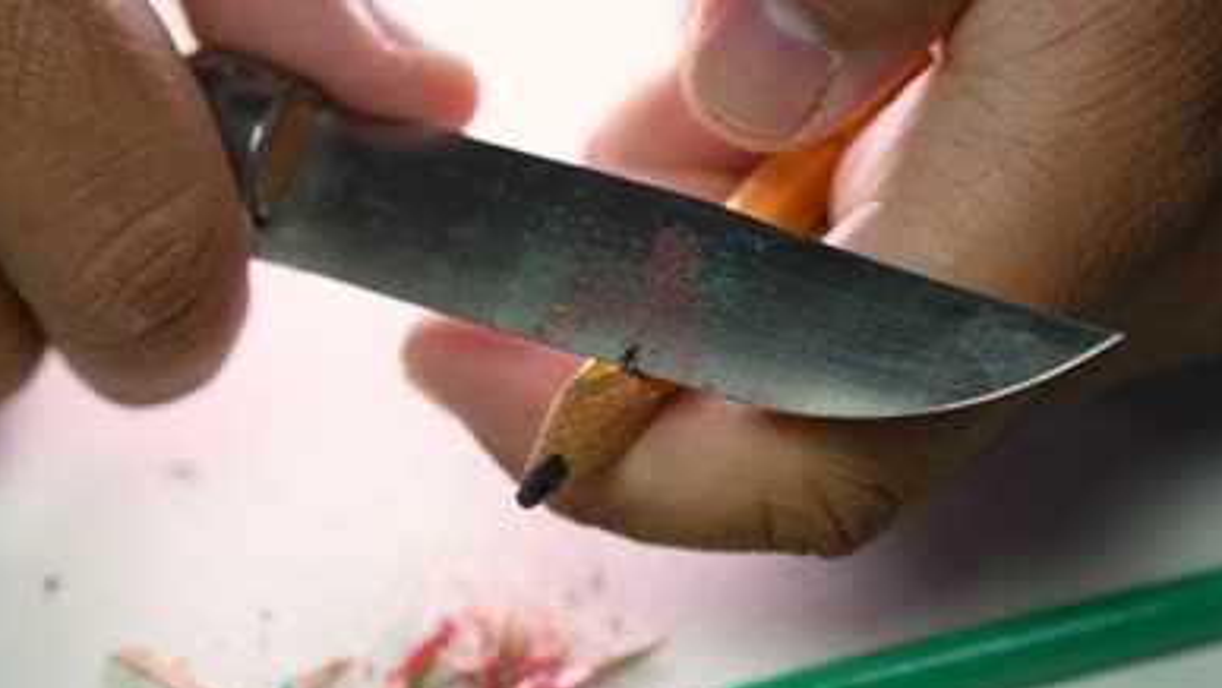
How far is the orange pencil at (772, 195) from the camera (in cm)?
19.4
